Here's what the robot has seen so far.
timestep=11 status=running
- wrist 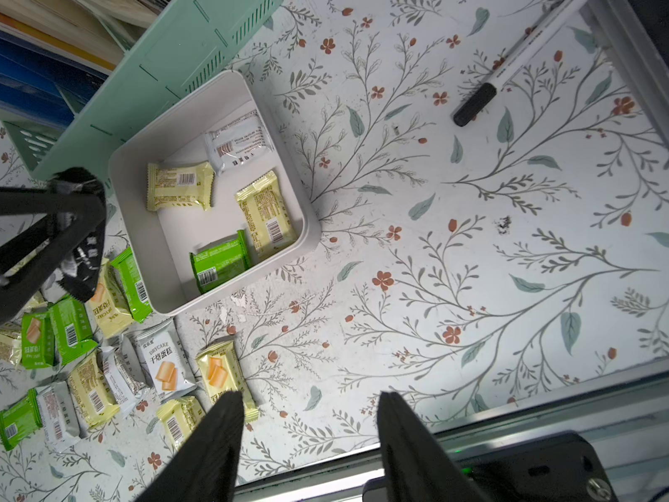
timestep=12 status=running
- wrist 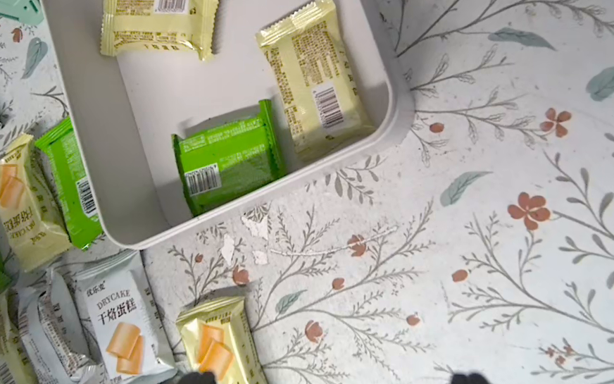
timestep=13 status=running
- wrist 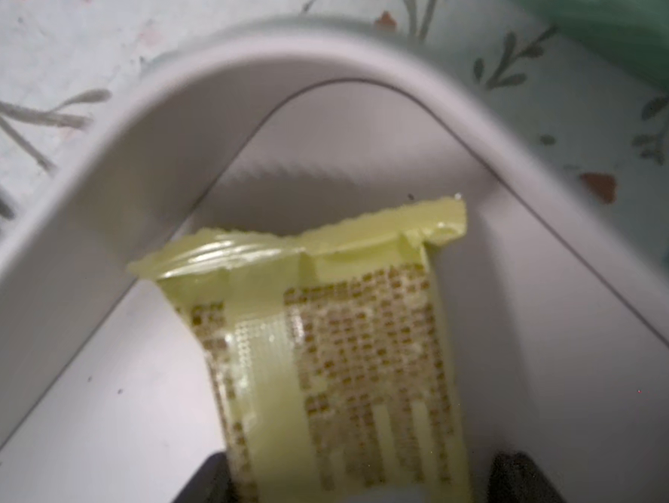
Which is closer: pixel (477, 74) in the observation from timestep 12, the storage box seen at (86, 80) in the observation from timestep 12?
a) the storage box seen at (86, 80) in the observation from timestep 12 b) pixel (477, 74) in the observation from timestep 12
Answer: b
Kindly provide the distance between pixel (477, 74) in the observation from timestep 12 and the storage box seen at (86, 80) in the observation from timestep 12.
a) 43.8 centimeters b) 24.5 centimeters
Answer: b
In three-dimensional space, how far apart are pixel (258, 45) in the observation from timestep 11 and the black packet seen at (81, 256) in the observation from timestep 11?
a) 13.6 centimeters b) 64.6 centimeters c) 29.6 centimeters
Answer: c
